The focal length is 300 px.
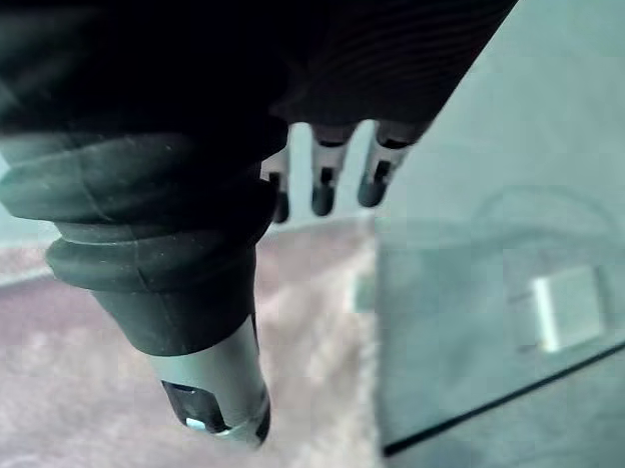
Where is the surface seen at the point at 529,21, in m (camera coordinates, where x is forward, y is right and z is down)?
(0.405, 0.280, -0.275)

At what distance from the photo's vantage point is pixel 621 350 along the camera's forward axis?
41.2 cm

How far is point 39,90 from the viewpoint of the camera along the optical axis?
36 mm

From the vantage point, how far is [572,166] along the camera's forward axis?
405 millimetres

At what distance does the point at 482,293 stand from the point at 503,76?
264 mm

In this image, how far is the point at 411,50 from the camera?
0.217ft

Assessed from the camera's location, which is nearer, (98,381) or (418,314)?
(98,381)

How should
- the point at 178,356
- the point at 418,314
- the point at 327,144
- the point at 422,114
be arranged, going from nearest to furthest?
the point at 178,356
the point at 422,114
the point at 327,144
the point at 418,314

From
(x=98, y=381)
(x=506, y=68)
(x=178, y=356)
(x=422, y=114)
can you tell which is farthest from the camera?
(x=506, y=68)

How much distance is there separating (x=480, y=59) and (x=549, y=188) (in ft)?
0.588

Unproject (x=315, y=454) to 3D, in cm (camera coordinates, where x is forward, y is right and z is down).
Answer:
(26.6, 0.2, 20.0)

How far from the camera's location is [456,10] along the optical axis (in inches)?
2.34

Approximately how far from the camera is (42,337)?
211 millimetres

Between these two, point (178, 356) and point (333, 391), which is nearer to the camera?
point (178, 356)

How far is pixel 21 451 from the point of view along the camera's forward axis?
0.652 ft

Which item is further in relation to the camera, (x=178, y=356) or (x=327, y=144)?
(x=327, y=144)

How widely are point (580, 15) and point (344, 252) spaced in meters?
0.504

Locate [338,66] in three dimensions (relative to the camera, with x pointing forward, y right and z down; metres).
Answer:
(0.067, 0.005, -0.036)

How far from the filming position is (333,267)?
290mm

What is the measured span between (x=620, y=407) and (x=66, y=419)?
640 millimetres

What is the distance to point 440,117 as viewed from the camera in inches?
13.58

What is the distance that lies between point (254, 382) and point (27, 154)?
0.081 m

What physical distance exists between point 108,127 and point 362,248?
27.2 centimetres
